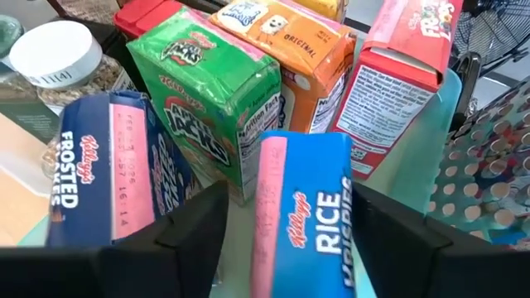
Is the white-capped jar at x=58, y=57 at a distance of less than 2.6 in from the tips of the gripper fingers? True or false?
False.
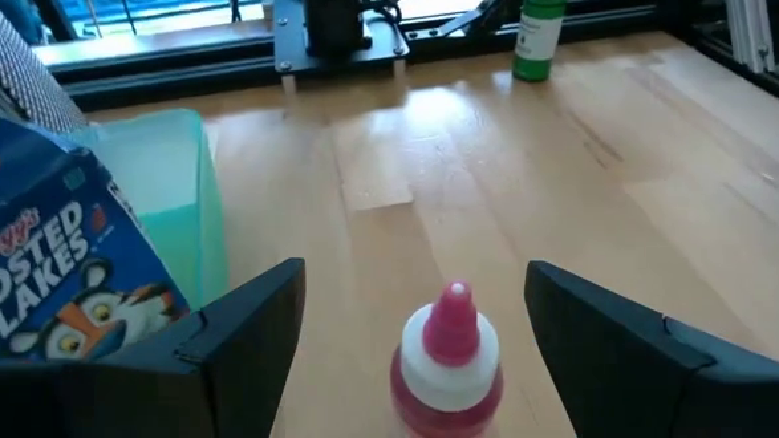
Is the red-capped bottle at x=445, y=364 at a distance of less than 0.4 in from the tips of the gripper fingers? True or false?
False.
